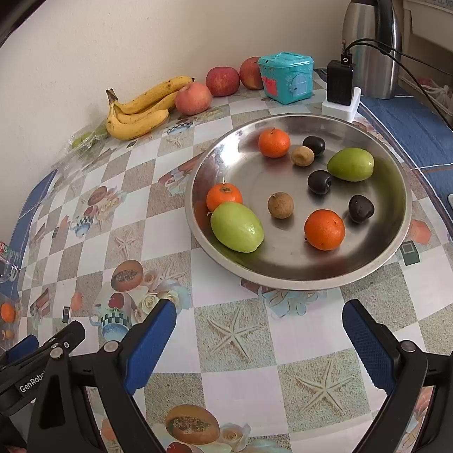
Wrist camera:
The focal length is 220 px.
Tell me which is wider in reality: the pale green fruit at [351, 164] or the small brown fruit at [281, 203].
pale green fruit
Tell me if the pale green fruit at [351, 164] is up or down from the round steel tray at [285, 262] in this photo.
up
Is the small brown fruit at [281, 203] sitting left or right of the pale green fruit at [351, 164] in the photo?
left
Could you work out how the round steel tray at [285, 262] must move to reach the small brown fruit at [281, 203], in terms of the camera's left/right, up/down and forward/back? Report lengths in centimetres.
left by 0.3, up by 5.4 and forward by 0.7
